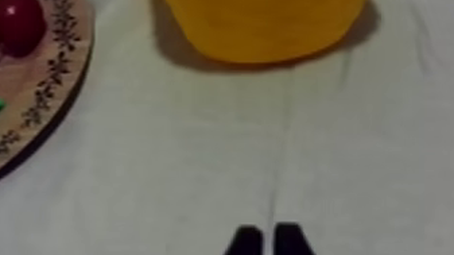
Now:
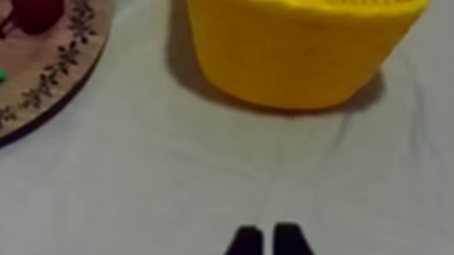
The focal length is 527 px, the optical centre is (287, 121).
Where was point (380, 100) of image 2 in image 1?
[378, 29]
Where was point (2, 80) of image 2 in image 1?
[0, 107]
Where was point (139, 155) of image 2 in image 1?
[147, 142]
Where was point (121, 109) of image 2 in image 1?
[121, 103]
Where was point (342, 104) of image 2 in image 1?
[340, 42]
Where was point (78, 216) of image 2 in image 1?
[99, 216]
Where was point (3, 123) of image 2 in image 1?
[9, 147]
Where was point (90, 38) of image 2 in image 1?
[77, 44]
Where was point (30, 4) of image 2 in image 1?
[11, 29]
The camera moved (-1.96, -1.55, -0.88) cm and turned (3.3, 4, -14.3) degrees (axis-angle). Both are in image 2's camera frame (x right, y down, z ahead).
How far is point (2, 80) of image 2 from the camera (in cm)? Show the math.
Match in image 1: (0, 107)
Lens distortion: too large to triangulate
Depth ≈ 33.6 cm
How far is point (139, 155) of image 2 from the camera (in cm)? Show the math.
Match in image 1: (147, 142)
Lens distortion: too large to triangulate
Depth ≈ 33.1 cm
